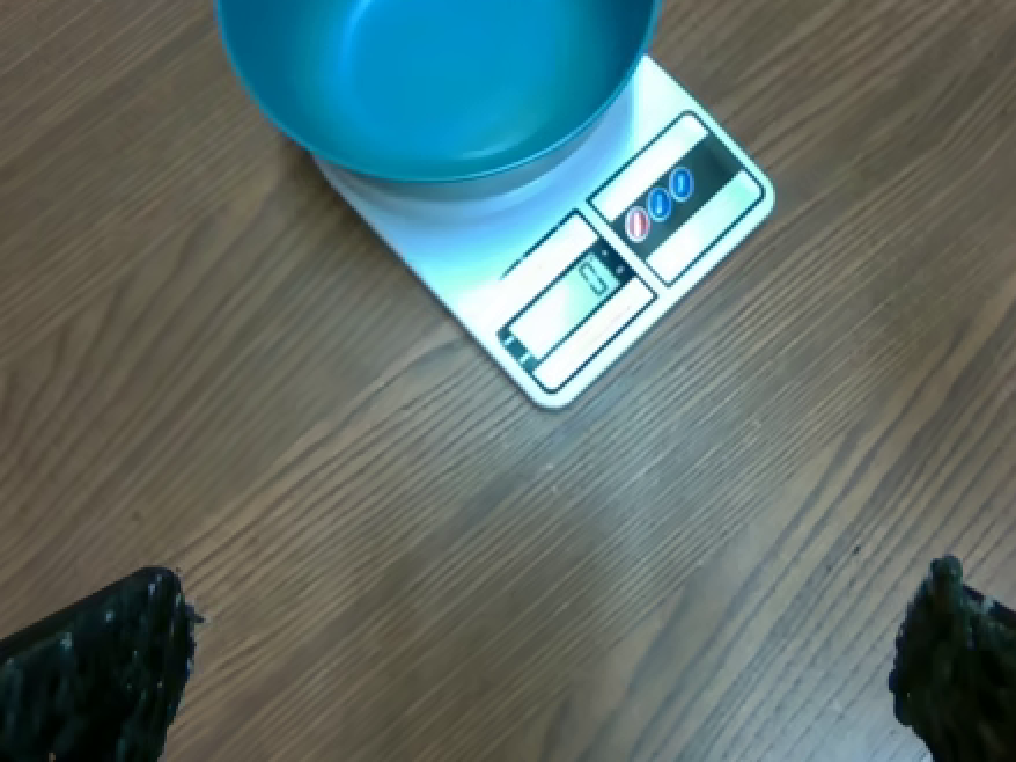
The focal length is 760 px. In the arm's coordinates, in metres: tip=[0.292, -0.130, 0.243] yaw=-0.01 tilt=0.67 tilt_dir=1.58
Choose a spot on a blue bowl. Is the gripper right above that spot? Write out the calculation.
Blue bowl: at (440, 45)
Going straight down, the gripper lands at: (558, 538)
Error right in the picture ≈ -0.056 m
Error up in the picture ≈ 0.217 m
Picture right, in the arm's axes = (cos(yaw), sin(yaw)) = (cos(-0.01), sin(-0.01)) = (1.000, -0.010)
Picture up, in the arm's axes = (-sin(yaw), cos(yaw)) = (0.010, 1.000)
Move = error right × picture right + error up × picture up = -0.056 × (1.000, -0.010) + 0.217 × (0.010, 1.000) = (-0.054, 0.218) m
Target = tip + move = (0.292, -0.130) + (-0.054, 0.218) = (0.238, 0.088) m
Length of the move = √((-0.054)² + 0.218²) = 0.225 m
Lined up (within 0.02 m)? 0.225 ≥ 0.02, so no
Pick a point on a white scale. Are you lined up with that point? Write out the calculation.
White scale: at (558, 251)
Going straight down, the gripper lands at: (558, 538)
Error right in the picture ≈ -0.001 m
Error up in the picture ≈ 0.127 m
Picture right, in the arm's axes = (cos(yaw), sin(yaw)) = (cos(-0.01), sin(-0.01)) = (1.000, -0.010)
Picture up, in the arm's axes = (-sin(yaw), cos(yaw)) = (0.010, 1.000)
Move = error right × picture right + error up × picture up = -0.001 × (1.000, -0.010) + 0.127 × (0.010, 1.000) = (0.000, 0.127) m
Target = tip + move = (0.292, -0.130) + (0.000, 0.127) = (0.292, -0.003) m
Length of the move = √(0.000² + 0.127²) = 0.127 m
Lined up (within 0.02 m)? 0.127 ≥ 0.02, so no
